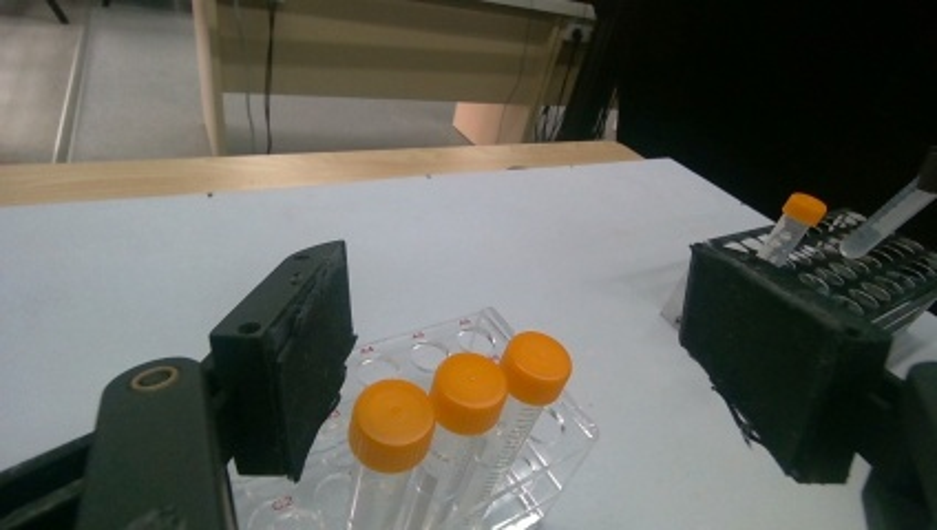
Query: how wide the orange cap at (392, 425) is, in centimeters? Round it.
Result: The physical width of the orange cap at (392, 425) comes out to 2 centimeters.
